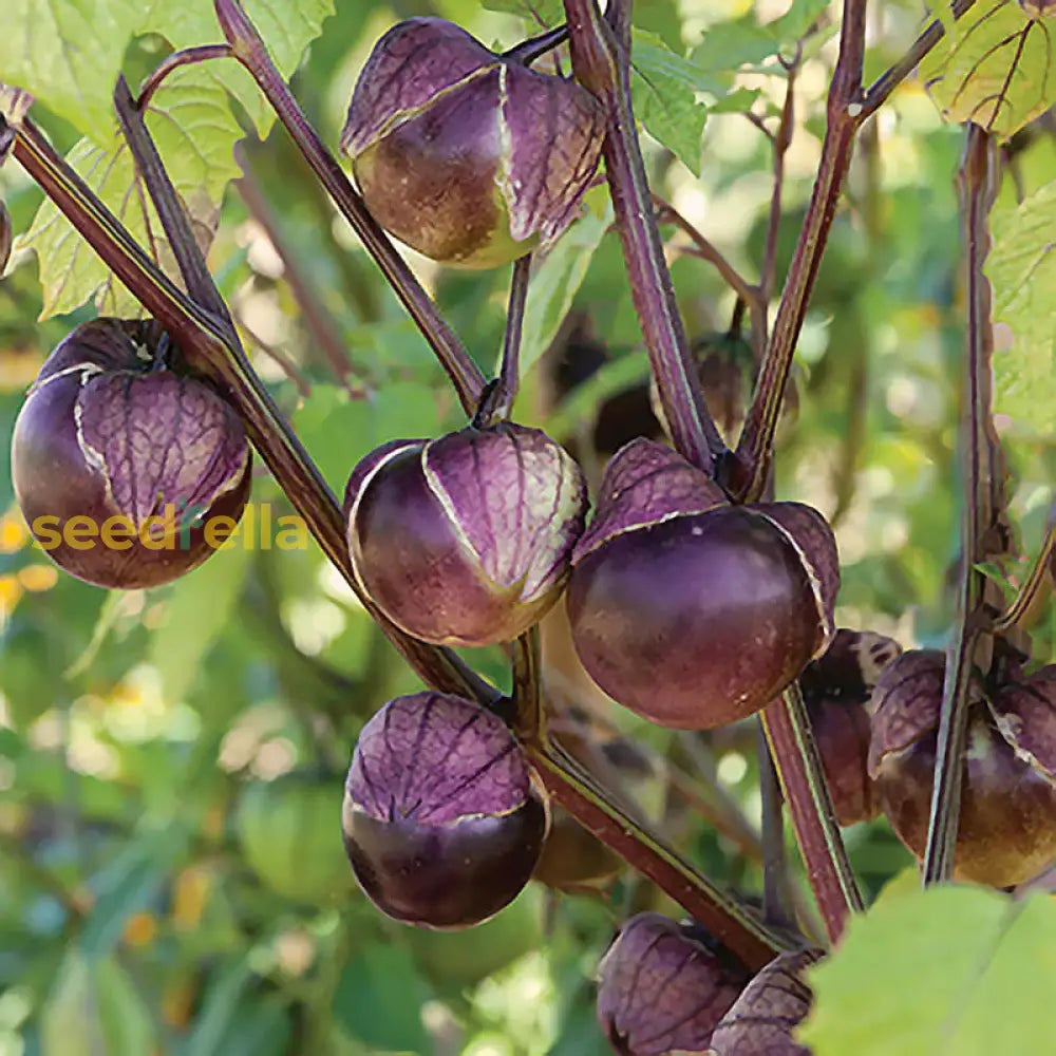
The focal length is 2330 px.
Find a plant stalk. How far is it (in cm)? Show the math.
Position in the image: (330, 532)
Edges: (0, 127), (754, 963)
Apparent span = sqrt((754 - 0)^2 + (963 - 127)^2) = 1126 px
Actual span ≈ 20.1 cm
Depth = focal length * actual span / apparent span = 2330 * 20.1 / 1126 = 41.6 cm
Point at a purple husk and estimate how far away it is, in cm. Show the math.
Position in the image: (436, 762)
Edges: (352, 760), (527, 767)
Apparent span = sqrt((527 - 352)^2 + (767 - 760)^2) = 175 px
Actual span ≈ 3.2 cm
Depth = focal length * actual span / apparent span = 2330 * 3.2 / 175 = 42.6 cm
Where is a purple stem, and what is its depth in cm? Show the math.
Position in the image: (976, 504)
Edges: (944, 879), (986, 134)
Apparent span = sqrt((986 - 944)^2 + (879 - 134)^2) = 746 px
Actual span ≈ 15.0 cm
Depth = focal length * actual span / apparent span = 2330 * 15.0 / 746 = 46.8 cm
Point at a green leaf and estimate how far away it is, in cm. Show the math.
Position in the image: (119, 188)
Edges: (41, 317), (225, 93)
Apparent span = sqrt((225 - 41)^2 + (317 - 93)^2) = 290 px
Actual span ≈ 5.9 cm
Depth = focal length * actual span / apparent span = 2330 * 5.9 / 290 = 47.4 cm
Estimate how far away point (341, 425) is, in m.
0.596
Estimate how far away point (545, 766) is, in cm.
43.6
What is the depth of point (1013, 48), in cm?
44.5
